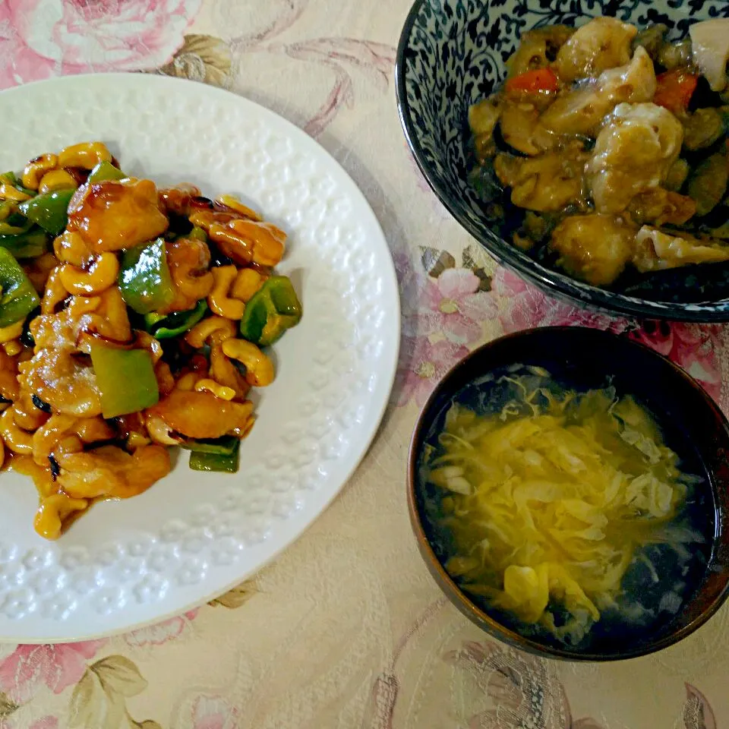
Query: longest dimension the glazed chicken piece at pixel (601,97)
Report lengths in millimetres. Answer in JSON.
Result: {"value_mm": 44}
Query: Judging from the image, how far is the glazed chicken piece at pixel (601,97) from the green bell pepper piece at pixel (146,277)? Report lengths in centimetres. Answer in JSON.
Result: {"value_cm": 18.7}
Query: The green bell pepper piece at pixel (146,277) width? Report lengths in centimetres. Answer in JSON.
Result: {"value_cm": 2.1}
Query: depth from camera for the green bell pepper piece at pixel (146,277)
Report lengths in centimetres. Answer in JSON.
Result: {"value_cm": 37.4}
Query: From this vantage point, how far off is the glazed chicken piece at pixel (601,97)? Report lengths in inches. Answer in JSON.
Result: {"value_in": 13.4}
